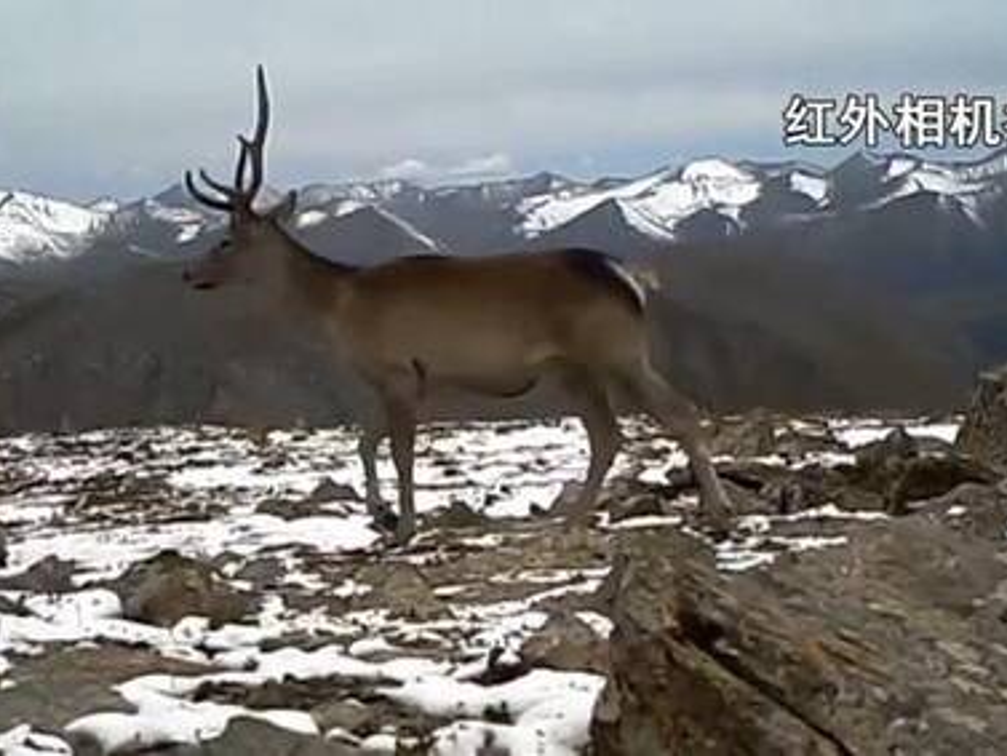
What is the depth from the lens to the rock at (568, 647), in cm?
763.3
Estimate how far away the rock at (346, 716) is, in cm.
700.0
